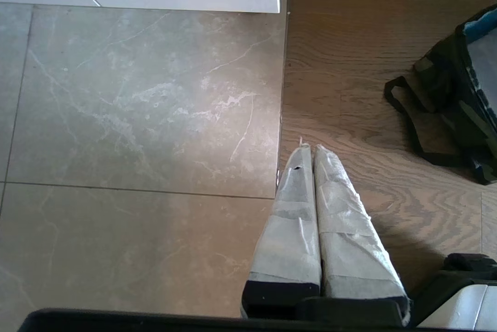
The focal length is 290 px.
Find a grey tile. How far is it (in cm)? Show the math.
Position in the image: (151, 102)
Endpoints: (23, 90), (280, 106)
Apparent size = √((280 - 23)² + (106 - 90)²) = 257 px
True size ≈ 59.4 cm
Depth = focal length × true size / apparent size = 290 × 59.4 / 257 = 67.0 cm
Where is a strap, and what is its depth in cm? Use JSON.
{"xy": [441, 159], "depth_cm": 63.0}
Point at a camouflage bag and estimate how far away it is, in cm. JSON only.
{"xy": [496, 73], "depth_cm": 64.0}
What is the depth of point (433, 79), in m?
0.568
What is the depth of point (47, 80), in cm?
66.7
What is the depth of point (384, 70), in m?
0.657
